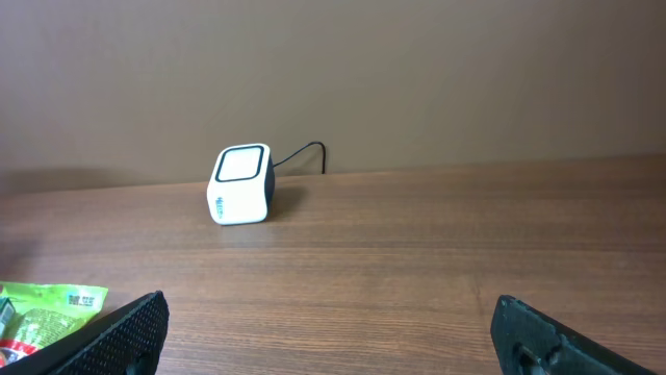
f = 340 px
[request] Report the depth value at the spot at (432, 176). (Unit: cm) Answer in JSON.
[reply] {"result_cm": 57.4}
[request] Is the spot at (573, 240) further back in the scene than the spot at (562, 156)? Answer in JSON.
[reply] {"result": false}
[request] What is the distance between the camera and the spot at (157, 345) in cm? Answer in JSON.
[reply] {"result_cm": 9.0}
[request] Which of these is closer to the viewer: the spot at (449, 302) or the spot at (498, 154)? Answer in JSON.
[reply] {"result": "spot at (449, 302)"}
